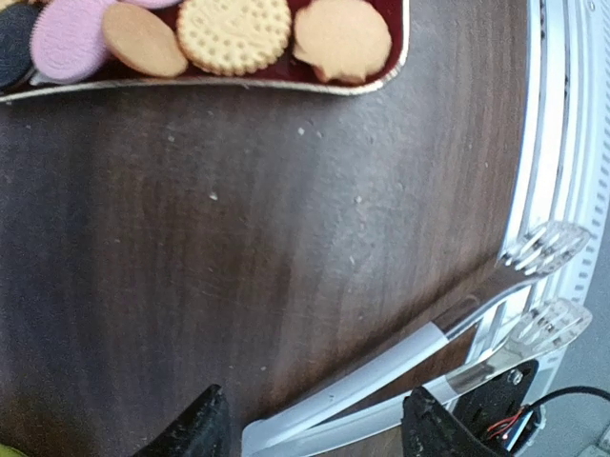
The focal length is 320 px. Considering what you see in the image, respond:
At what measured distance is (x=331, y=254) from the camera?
153 mm

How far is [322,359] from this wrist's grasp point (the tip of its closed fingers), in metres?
0.072

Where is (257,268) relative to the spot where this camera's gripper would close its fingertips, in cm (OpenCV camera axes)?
(-2.7, -3.9, 5.3)

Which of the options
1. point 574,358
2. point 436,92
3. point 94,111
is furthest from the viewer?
point 574,358

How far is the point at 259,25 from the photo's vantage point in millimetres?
110

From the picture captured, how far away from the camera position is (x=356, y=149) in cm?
14.5

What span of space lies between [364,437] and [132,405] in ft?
0.458

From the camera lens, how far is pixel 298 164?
0.461 feet

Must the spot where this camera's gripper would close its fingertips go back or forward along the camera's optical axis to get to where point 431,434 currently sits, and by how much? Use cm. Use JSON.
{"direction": "back", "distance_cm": 2.5}

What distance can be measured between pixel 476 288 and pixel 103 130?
0.215m

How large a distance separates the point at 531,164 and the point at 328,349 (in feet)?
0.555

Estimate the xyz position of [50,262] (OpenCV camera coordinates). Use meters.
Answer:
(-0.131, 0.012, 0.123)

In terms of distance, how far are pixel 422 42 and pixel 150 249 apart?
0.170 meters

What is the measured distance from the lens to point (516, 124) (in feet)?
0.528

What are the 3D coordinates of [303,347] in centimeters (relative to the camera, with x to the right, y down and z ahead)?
(-0.5, 5.6, 16.0)

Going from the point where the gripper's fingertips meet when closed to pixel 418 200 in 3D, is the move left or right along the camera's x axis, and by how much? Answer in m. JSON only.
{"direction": "right", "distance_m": 0.053}

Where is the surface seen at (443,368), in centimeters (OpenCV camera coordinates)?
(8.5, 8.5, 18.6)

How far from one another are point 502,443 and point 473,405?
0.109 metres

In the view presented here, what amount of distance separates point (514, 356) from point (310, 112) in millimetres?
206

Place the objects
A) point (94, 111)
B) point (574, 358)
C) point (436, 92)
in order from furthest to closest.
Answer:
point (574, 358) > point (436, 92) > point (94, 111)

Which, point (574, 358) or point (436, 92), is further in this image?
point (574, 358)

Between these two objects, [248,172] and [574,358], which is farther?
[574,358]

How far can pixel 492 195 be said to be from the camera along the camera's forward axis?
0.546 ft

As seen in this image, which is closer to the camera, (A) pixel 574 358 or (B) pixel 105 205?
(B) pixel 105 205

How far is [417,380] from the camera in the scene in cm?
18.3

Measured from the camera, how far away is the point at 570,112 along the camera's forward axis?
0.169m

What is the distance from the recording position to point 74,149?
0.116 m
